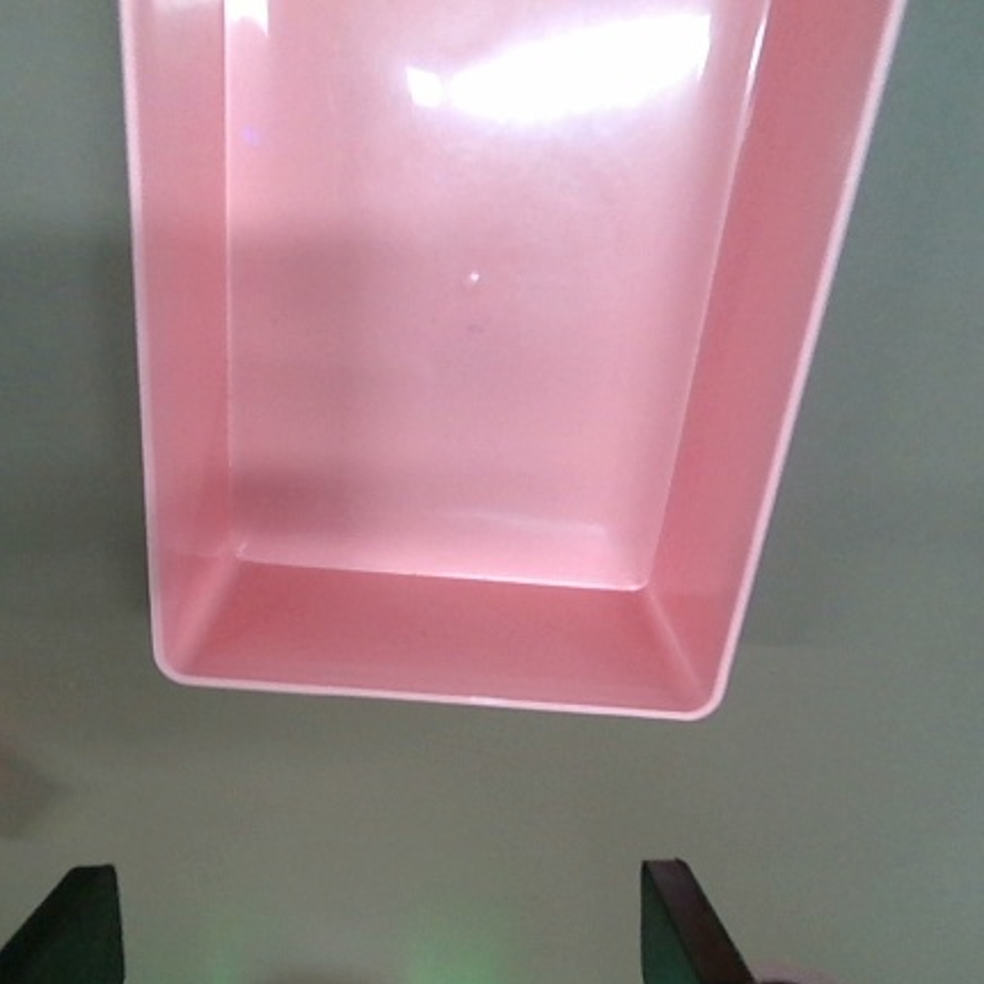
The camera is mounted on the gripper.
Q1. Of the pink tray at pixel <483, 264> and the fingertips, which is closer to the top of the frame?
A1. The pink tray at pixel <483, 264>.

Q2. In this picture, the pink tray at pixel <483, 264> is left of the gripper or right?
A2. Right.

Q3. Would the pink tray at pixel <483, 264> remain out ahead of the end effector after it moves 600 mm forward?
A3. No.

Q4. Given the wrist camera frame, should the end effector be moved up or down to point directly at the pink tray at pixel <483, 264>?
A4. Up.

